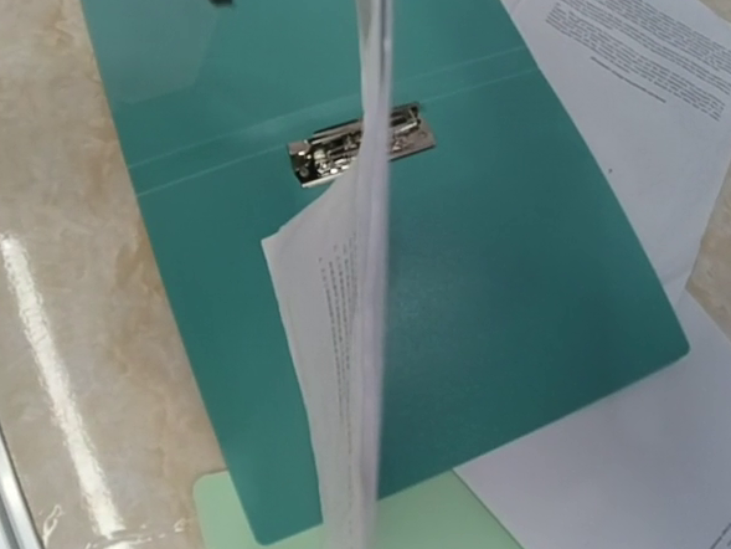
**Question:** What's the camera's distance to the surface at x=729, y=501? Tell me briefly.
**Answer:** Close to 38.3 cm.

**Question:** Find out if the surface at x=401, y=5 is farther than 89 cm from the camera
Return a boolean.
**Answer:** false

**Question:** The surface at x=117, y=176 is how far from the camera? Answer in a sentence.
**Answer:** The depth is 40.1 cm.

